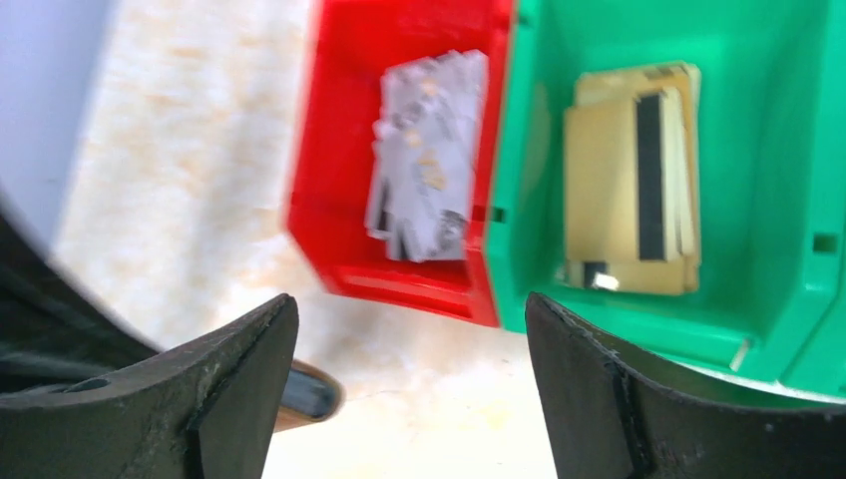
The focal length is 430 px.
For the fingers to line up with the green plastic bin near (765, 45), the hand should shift 7 inches right.
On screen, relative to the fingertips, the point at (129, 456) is lower.
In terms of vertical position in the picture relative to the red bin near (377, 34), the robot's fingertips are further down.
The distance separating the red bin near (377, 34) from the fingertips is 7 inches.
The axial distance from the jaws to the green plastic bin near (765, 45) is 5 inches.
